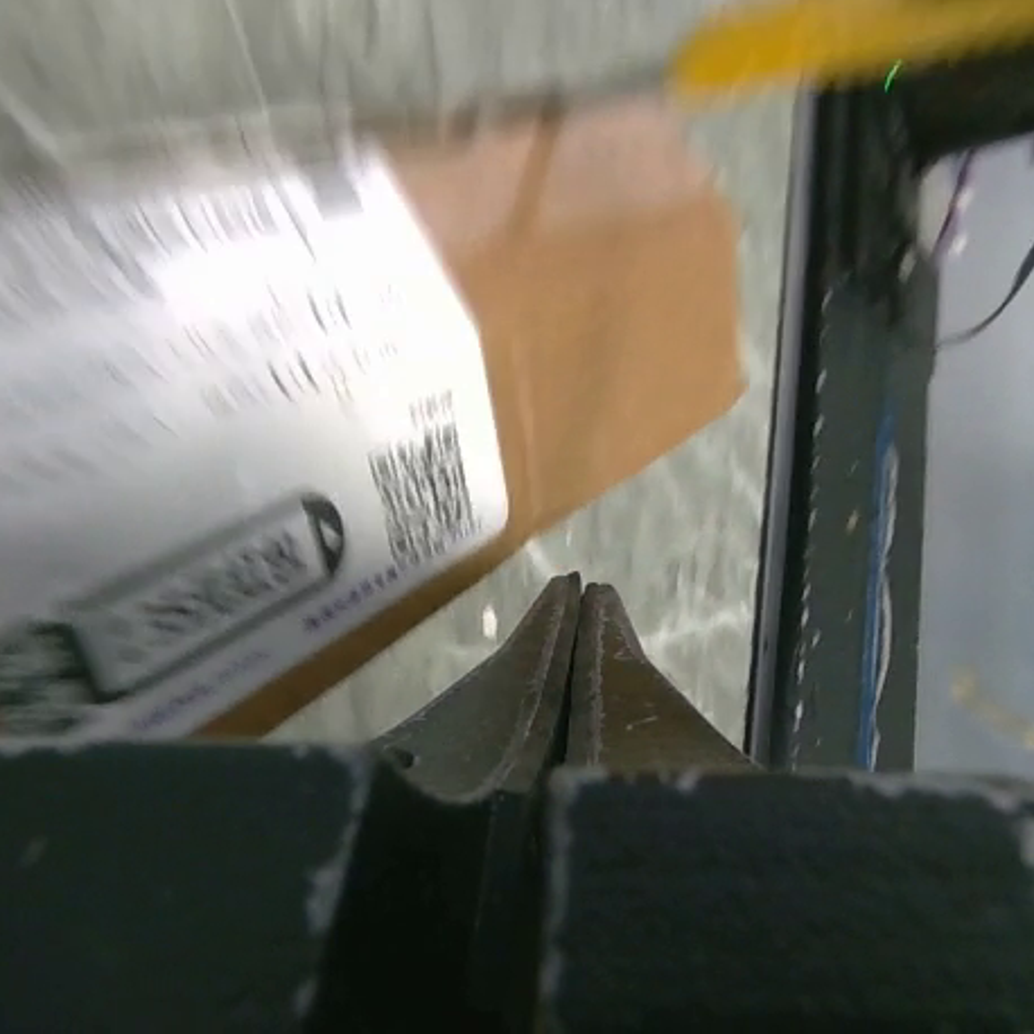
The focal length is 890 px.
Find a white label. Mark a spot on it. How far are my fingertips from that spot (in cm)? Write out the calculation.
Where the fingertips would meet: pixel (584, 603), depth ≈ 14.9 cm
White label: pixel (199, 434), depth ≈ 10.2 cm
Forward = object depth - fingertip depth = 10.2 - 14.9 = -4.7 cm
Right of the fingertips ≈ -4.3 cm
Down from the fingertips ≈ -2.5 cm
Total distance = √(forward² + right² + down²) = √((-4.7)² + (-4.3)² + (-2.5)²) = 6.8 cm
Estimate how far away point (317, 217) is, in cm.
11.8
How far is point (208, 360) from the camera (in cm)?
10.4
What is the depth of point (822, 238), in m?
0.398
